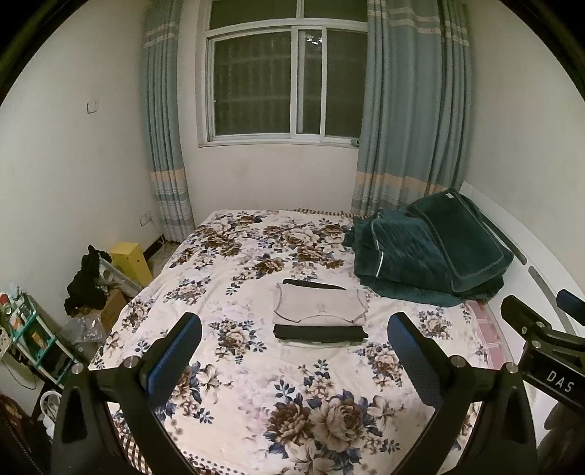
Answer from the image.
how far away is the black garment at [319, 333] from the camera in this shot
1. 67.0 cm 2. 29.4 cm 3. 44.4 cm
1.
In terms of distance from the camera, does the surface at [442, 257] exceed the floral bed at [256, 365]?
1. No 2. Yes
2.
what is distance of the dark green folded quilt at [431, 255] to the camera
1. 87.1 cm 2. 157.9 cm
1.
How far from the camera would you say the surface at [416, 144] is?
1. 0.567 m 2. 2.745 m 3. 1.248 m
3.
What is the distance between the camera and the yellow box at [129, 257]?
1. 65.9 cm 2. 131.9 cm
2.
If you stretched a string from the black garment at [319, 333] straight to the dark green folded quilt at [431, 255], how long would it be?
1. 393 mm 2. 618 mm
2.
